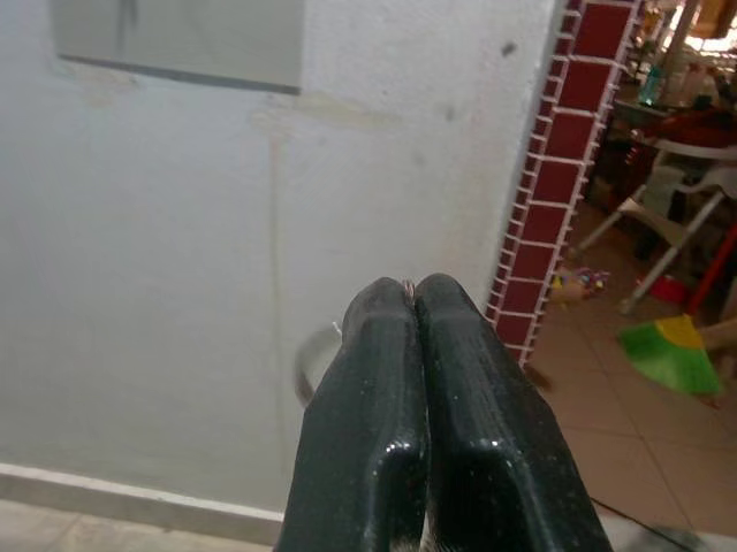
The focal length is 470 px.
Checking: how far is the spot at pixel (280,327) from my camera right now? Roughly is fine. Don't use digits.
six hundred eighty-one millimetres
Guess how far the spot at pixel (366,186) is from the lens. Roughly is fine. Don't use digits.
five hundred eighty-three millimetres
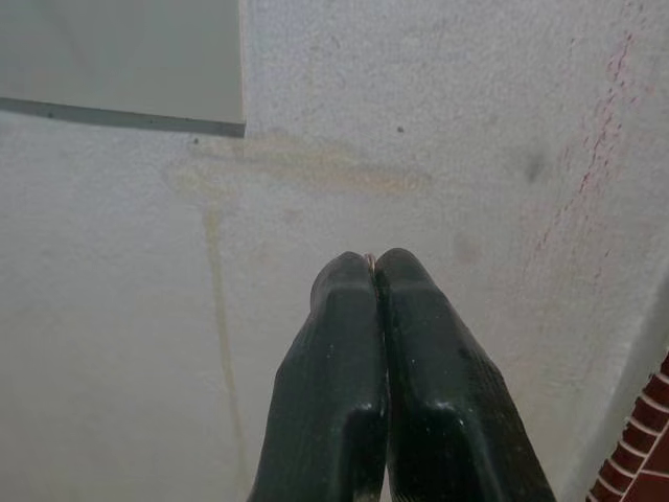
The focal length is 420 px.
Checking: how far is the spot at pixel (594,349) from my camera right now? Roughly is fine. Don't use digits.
two hundred seventy-two millimetres
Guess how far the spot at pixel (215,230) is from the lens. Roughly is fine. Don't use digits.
three hundred six millimetres
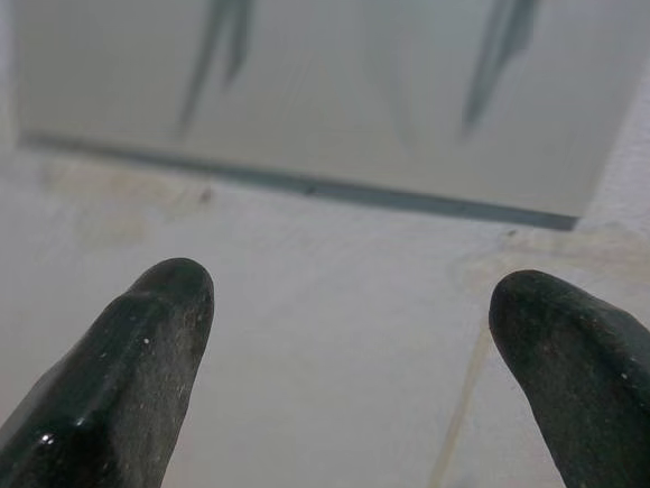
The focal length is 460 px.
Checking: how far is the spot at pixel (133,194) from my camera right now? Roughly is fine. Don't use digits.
two hundred twenty-five millimetres
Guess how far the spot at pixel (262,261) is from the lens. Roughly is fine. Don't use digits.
two hundred forty-four millimetres
